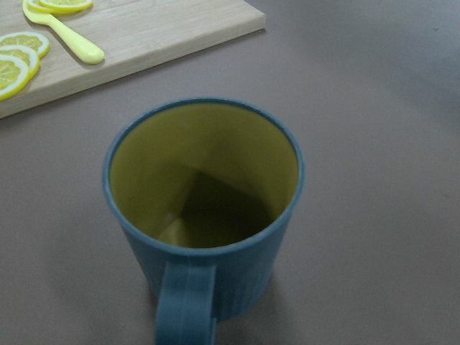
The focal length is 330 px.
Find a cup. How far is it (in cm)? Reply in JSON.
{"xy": [203, 174], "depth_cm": 19.5}
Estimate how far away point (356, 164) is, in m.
0.269
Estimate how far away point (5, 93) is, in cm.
26.9
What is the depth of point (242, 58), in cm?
35.7
